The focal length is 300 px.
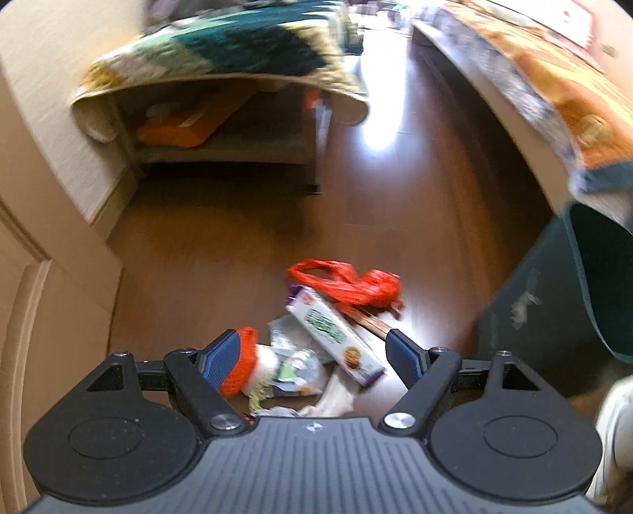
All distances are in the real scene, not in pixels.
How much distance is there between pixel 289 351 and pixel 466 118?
1066 millimetres

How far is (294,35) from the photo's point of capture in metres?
0.369

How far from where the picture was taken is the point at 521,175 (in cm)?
76.2

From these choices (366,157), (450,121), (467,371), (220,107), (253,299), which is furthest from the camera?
(450,121)

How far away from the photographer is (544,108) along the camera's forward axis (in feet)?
1.391

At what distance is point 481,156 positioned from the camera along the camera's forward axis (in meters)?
0.805

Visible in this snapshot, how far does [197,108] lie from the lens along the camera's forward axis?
61.1 centimetres

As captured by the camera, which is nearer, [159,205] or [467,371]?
[467,371]

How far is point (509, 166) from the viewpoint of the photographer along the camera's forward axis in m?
0.785

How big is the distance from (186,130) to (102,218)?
0.995 feet

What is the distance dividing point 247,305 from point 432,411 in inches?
19.22

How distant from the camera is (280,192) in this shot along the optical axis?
0.686 meters

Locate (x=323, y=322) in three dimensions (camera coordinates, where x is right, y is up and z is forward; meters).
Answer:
(0.012, -0.087, 0.436)

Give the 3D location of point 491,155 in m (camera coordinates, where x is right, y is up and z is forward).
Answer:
(0.586, 0.362, 0.810)

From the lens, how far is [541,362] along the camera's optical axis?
0.266 m

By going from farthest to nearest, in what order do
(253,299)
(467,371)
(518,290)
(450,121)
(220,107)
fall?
(450,121) > (220,107) > (253,299) > (518,290) > (467,371)

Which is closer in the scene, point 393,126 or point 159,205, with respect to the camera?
point 159,205

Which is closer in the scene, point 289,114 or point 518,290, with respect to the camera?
point 518,290

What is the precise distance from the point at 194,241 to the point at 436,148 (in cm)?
74.2

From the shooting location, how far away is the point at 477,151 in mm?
818

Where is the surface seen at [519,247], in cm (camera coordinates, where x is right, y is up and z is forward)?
(50.4, 4.1, 60.6)

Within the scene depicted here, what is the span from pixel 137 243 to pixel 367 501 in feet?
2.347

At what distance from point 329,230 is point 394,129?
0.487m
